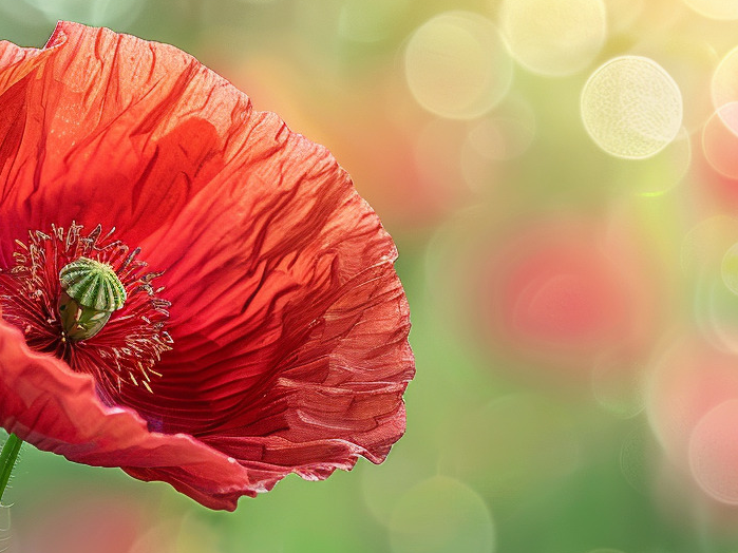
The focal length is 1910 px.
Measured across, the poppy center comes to 2.6 cm.
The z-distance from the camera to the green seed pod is 24.0 cm.
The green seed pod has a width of 0.8 cm.
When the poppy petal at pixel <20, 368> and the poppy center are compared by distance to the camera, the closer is the poppy petal.
